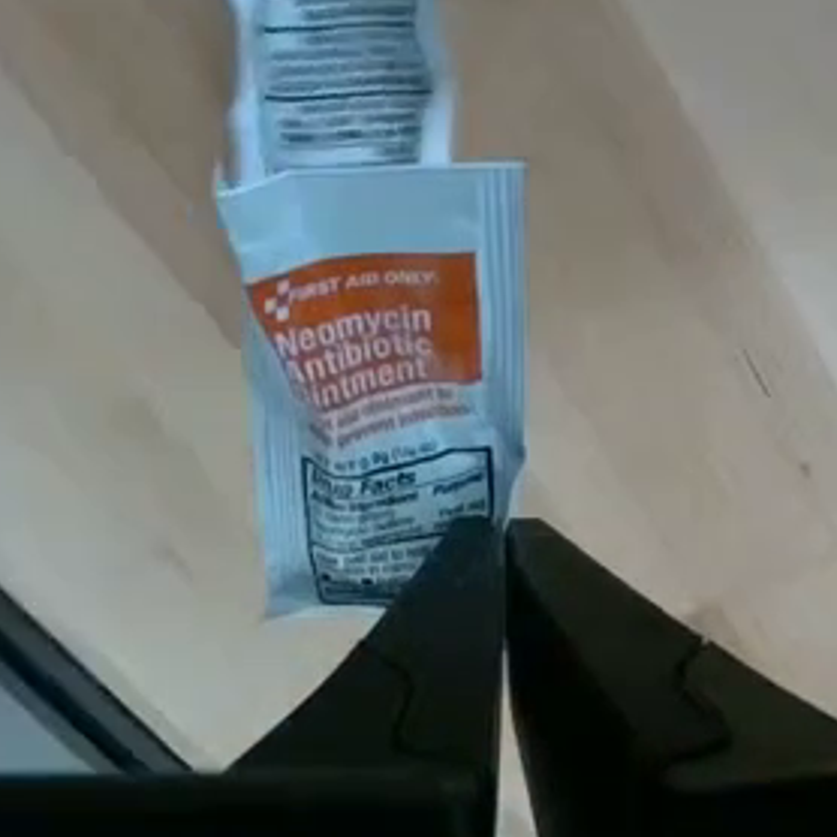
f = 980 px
### how long is the orange label seen at (368,317)
(Unit: metres) A rough figure will do.
about 0.02 m

